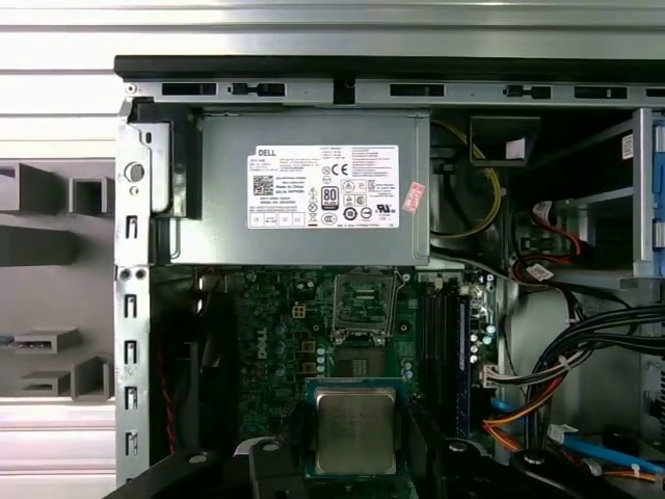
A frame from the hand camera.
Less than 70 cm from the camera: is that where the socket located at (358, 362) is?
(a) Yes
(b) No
(a) Yes
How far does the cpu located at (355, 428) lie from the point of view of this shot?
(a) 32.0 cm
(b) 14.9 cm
(b) 14.9 cm
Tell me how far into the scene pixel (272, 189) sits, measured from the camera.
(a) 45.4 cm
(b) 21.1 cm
(b) 21.1 cm
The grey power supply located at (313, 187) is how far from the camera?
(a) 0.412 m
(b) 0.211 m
(b) 0.211 m
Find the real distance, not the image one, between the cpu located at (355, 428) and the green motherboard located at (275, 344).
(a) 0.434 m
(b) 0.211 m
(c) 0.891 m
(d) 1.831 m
(b) 0.211 m
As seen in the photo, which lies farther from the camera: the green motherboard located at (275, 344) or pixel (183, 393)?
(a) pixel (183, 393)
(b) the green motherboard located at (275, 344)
(b) the green motherboard located at (275, 344)
